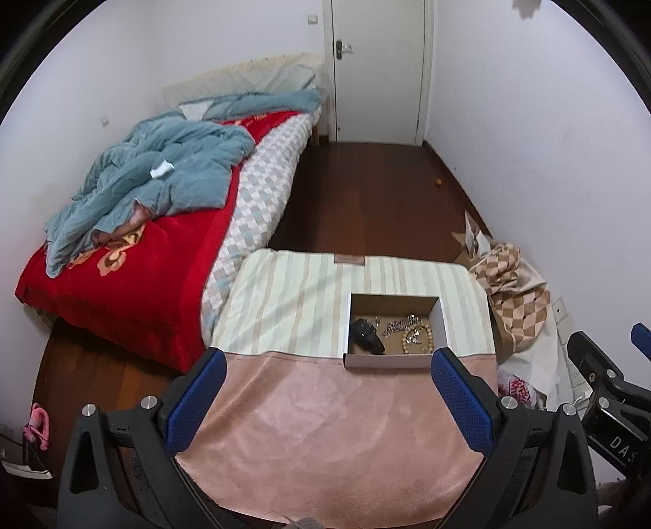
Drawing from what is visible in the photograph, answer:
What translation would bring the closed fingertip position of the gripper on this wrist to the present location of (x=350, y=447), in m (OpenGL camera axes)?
(0.038, -0.246, -0.208)

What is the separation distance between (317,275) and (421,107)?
2.184 meters

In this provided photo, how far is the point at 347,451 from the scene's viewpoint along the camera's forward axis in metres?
0.335

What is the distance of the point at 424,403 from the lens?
0.378 metres

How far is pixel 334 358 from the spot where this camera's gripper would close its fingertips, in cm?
33.4

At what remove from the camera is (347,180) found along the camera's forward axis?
168.5 centimetres

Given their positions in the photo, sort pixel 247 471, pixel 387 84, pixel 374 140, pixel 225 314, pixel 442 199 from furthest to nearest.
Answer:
pixel 374 140, pixel 387 84, pixel 442 199, pixel 225 314, pixel 247 471

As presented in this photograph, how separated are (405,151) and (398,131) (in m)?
0.251

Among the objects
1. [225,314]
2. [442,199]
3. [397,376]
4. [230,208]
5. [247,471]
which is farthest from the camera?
[442,199]

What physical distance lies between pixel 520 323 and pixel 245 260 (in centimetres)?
92.5

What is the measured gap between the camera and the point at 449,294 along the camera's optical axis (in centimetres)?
51.8

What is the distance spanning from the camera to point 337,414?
37.6 cm

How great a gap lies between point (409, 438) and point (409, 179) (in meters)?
1.739

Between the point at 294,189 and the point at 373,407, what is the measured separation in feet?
4.955

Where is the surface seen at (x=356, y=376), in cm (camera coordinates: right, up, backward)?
(5.1, -18.0, -41.9)

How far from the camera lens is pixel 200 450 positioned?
31.6 cm

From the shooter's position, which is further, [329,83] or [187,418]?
[329,83]

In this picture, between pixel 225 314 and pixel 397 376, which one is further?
pixel 225 314

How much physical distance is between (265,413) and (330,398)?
4.60 inches

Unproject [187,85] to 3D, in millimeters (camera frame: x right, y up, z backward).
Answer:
(-1310, 1780, -1536)

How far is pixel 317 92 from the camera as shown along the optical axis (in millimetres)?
1583

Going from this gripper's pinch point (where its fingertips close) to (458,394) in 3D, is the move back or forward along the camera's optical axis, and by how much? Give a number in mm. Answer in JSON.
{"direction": "back", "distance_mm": 49}

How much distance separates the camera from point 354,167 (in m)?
1.809

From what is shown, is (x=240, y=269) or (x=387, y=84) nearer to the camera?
(x=240, y=269)

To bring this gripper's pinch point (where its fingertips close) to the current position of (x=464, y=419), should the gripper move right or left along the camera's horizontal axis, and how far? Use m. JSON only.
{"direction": "right", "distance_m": 0.053}

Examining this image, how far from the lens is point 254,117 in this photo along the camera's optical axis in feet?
4.585

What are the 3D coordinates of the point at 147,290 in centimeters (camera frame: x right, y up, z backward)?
(-43.3, -3.5, -48.6)
